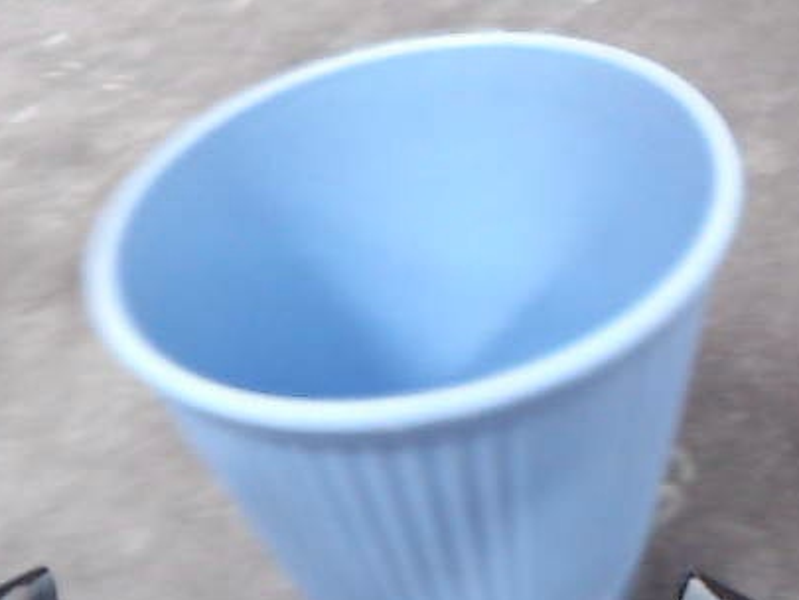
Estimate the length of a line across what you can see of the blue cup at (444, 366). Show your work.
True size ≈ 7.3 cm
Edges: (249, 516), (733, 145)
Size in the image = √((733 − 249)² + (516 − 145)²) = 610 px
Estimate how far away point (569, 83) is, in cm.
12.3
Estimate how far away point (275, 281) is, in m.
0.137
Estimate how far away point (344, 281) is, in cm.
14.6
